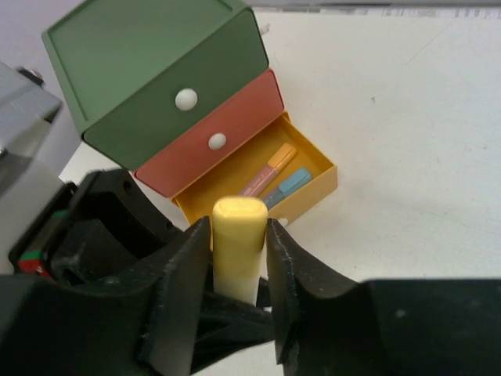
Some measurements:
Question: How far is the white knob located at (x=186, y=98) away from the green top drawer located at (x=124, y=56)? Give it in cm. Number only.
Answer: 7.7

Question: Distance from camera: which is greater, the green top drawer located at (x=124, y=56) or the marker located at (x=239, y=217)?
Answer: green top drawer

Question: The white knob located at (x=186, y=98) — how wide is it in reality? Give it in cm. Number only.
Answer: 1.9

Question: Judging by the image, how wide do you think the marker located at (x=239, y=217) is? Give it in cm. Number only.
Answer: 2.2

